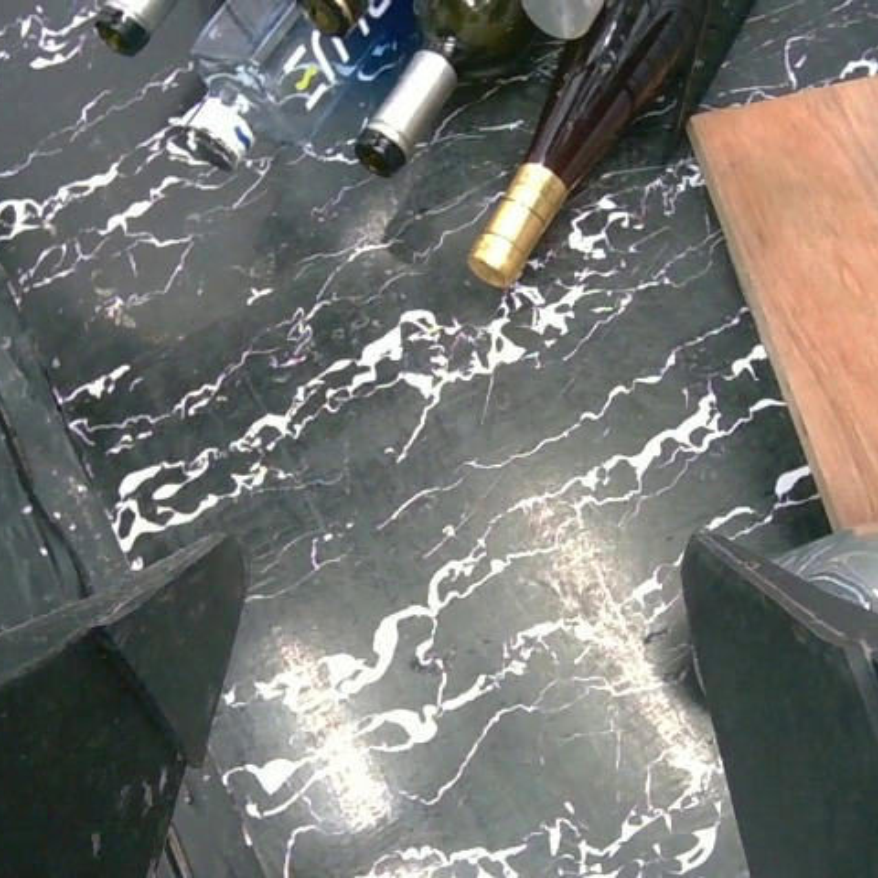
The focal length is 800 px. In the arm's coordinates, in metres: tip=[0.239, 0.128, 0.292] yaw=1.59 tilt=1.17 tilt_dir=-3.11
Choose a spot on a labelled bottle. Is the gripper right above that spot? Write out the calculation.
Labelled bottle: at (458, 46)
Spot straight below the gripper: (480, 638)
Error right in the picture ≈ -0.009 m
Error up in the picture ≈ 0.320 m
Picture right, in the arm's axes = (cos(yaw), sin(yaw)) = (cos(1.59), sin(1.59)) = (-0.019, 1.000)
Picture up, in the arm's axes = (-sin(yaw), cos(yaw)) = (-1.000, -0.019)
Move = error right * picture right + error up * picture up = -0.009 * (-0.019, 1.000) + 0.320 * (-1.000, -0.019) = (-0.320, -0.015) m
Target = tip + move = (0.239, 0.128) + (-0.320, -0.015) = (-0.081, 0.113) m
Distance to move = sqrt((-0.320)^2 + (-0.015)^2) = 0.320 m
Lined up (within 0.02 m)? 0.320 >= 0.02, so no
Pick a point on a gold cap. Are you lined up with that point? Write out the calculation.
Gold cap: at (527, 205)
Spot straight below the gripper: (480, 638)
Error right in the picture ≈ 0.028 m
Error up in the picture ≈ 0.219 m
Picture right, in the arm's axes = (cos(yaw), sin(yaw)) = (cos(1.59), sin(1.59)) = (-0.019, 1.000)
Picture up, in the arm's axes = (-sin(yaw), cos(yaw)) = (-1.000, -0.019)
Move = error right * picture right + error up * picture up = 0.028 * (-0.019, 1.000) + 0.219 * (-1.000, -0.019) = (-0.220, 0.024) m
Target = tip + move = (0.239, 0.128) + (-0.220, 0.024) = (0.019, 0.152) m
Distance to move = sqrt((-0.220)^2 + 0.024^2) = 0.221 m
Lined up (within 0.02 m)? 0.221 >= 0.02, so no
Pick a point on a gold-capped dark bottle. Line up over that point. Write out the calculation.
Gold-capped dark bottle: at (619, 64)
Spot straight below the gripper: (480, 638)
Error right in the picture ≈ 0.081 m
Error up in the picture ≈ 0.303 m
Picture right, in the arm's axes = (cos(yaw), sin(yaw)) = (cos(1.59), sin(1.59)) = (-0.019, 1.000)
Picture up, in the arm's axes = (-sin(yaw), cos(yaw)) = (-1.000, -0.019)
Move = error right * picture right + error up * picture up = 0.081 * (-0.019, 1.000) + 0.303 * (-1.000, -0.019) = (-0.305, 0.075) m
Target = tip + move = (0.239, 0.128) + (-0.305, 0.075) = (-0.066, 0.203) m
Distance to move = sqrt((-0.305)^2 + 0.075^2) = 0.314 m
Already lined up (within 0.02 m)? 0.314 >= 0.02, so no
